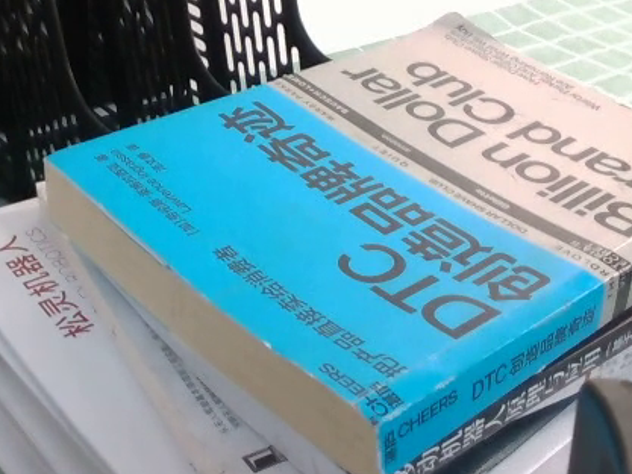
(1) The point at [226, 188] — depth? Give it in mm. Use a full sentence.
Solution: The point at [226, 188] appears at a camera distance of 332 millimetres.
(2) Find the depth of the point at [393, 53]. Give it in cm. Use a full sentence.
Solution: The point at [393, 53] sits 43.7 centimetres from the camera.
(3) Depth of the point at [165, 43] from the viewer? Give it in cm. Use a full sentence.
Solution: From the lens, the point at [165, 43] is about 62.5 centimetres away.
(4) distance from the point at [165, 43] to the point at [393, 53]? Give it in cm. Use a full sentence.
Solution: The point at [165, 43] and the point at [393, 53] sit about 23.8 centimetres from each other.
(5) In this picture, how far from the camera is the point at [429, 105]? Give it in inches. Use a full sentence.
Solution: The z-distance from the camera to the point at [429, 105] is 15.8 inches.
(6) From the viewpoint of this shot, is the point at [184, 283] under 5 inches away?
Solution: No
